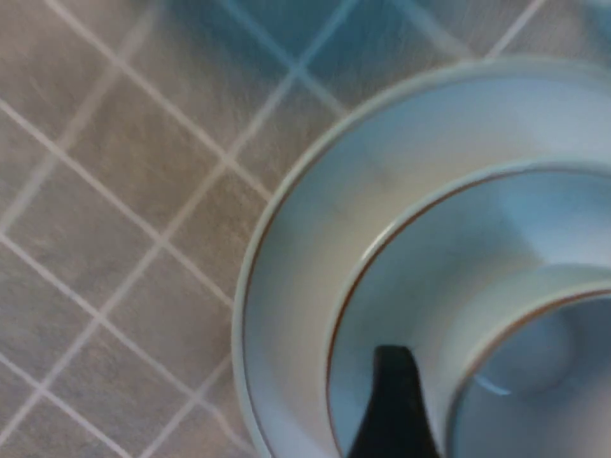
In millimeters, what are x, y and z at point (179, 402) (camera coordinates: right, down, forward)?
(-50, 69, 230)

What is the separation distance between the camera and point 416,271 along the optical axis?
0.655 feet

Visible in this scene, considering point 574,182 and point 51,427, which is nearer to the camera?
point 574,182

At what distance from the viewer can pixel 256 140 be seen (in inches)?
8.26

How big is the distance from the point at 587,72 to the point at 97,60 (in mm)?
170

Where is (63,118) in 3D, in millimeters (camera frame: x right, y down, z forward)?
(-87, -40, 214)

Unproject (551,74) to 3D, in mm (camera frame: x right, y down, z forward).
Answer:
(77, -48, 180)

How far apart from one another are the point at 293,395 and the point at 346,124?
0.10m

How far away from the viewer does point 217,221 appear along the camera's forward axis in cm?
21.6

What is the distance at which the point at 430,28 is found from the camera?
0.20m

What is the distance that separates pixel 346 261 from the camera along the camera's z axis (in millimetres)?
208

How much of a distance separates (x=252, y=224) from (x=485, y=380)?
0.10m

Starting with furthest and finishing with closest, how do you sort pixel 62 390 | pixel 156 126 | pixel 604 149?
pixel 62 390 → pixel 156 126 → pixel 604 149

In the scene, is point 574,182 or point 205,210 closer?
point 574,182

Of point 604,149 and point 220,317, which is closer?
point 604,149

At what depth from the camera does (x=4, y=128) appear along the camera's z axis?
0.22 metres

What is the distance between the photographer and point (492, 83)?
18.2 centimetres

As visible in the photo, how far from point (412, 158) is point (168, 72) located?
9.1 cm

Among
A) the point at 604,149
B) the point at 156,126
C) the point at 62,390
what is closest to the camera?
the point at 604,149

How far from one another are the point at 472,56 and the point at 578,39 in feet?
0.12

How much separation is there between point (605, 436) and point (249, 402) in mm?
128

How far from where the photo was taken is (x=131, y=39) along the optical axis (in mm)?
206

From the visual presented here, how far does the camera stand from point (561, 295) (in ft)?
0.64
